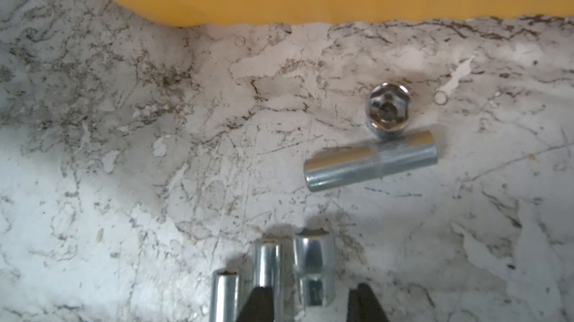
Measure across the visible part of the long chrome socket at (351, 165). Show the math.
Physical size ≈ 4.7 cm
Edge pixels: (304, 176), (436, 146)
Size in pixels = sqrt((436 - 304)^2 + (176 - 146)^2) = 135 px
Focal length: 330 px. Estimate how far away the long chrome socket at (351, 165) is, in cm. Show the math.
Depth = focal length * physical size / size in pixels = 330 * 4.7 / 135 = 11.5 cm
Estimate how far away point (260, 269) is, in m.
0.118
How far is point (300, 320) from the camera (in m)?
0.122
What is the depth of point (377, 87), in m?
0.118
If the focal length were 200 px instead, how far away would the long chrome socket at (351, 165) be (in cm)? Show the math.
Depth = focal length * physical size / size in pixels = 200 * 4.7 / 135 = 7.0 cm
